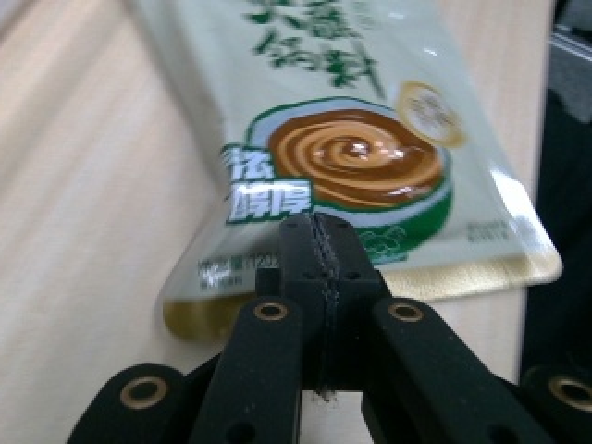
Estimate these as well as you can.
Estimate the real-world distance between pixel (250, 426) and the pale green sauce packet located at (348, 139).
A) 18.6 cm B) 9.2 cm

B

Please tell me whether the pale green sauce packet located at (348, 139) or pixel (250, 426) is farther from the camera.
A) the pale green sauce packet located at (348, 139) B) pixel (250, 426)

A

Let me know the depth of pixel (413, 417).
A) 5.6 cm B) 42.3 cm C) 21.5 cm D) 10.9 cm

A

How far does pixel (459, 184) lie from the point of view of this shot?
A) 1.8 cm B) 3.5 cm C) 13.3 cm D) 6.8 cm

C

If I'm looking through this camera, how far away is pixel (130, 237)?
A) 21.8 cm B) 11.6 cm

B

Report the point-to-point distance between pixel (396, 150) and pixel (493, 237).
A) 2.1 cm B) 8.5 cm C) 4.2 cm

C

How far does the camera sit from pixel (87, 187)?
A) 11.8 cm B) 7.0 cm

A

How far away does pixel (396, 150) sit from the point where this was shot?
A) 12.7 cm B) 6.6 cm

A

